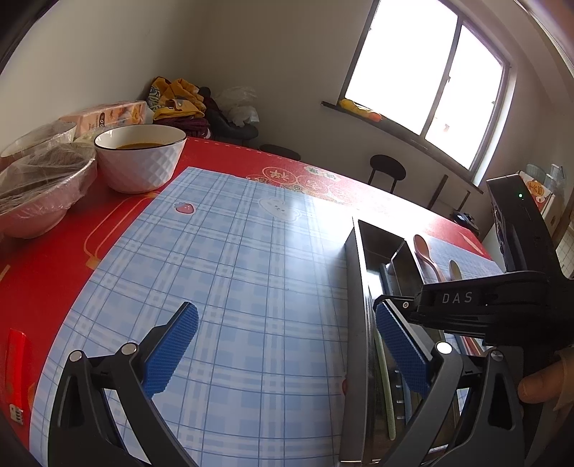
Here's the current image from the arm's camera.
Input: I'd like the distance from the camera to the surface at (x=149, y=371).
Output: It's roughly 57 mm from the lens.
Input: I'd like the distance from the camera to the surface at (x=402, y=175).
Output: It's roughly 1191 mm from the lens.
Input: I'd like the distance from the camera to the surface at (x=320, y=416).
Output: It's roughly 118 mm from the lens.
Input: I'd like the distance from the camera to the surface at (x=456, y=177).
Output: It's roughly 1285 mm from the lens.
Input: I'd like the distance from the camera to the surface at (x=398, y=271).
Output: It's roughly 277 mm from the lens.
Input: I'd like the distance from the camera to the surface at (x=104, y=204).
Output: It's roughly 218 mm from the lens.
